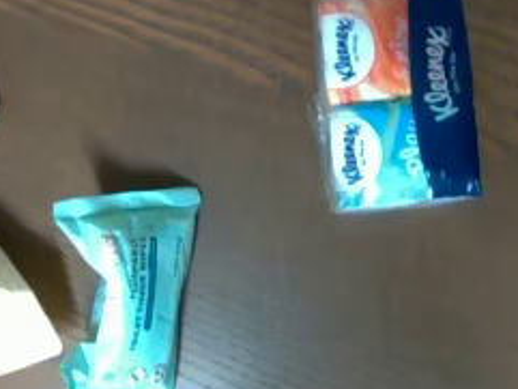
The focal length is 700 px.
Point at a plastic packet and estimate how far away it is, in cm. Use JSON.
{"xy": [396, 93], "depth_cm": 33.9}
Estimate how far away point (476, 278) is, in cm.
39.6
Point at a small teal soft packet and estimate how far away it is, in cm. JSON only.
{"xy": [127, 231], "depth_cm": 36.6}
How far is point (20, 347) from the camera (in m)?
0.39
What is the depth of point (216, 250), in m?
0.41
